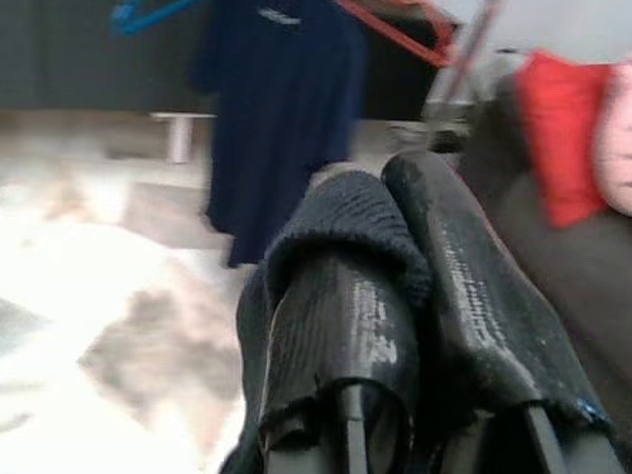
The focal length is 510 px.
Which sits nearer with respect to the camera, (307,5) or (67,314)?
(307,5)

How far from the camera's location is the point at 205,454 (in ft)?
2.998

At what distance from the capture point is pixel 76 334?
1009 mm

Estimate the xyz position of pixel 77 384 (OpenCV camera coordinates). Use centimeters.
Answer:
(-43.2, 26.8, 93.6)

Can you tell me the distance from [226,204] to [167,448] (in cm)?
48.1

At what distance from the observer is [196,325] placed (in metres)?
1.110

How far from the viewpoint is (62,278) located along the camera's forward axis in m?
1.099

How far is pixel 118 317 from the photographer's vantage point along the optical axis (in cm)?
106.6

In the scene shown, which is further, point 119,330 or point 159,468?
point 119,330

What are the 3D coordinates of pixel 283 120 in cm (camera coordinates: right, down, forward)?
(-5.7, -20.6, 90.1)

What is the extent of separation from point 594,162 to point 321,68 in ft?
1.973

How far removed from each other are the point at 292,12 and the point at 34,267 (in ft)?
2.505

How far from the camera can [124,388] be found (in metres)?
0.957

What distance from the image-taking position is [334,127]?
870mm

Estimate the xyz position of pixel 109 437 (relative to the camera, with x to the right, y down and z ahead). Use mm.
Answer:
(-353, 343, 887)

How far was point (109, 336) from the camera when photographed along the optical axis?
1.027 meters

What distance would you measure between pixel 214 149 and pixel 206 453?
58.2 centimetres

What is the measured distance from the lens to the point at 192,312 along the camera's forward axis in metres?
1.130

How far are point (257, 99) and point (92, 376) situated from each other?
0.595m

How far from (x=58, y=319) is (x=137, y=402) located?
0.807 ft
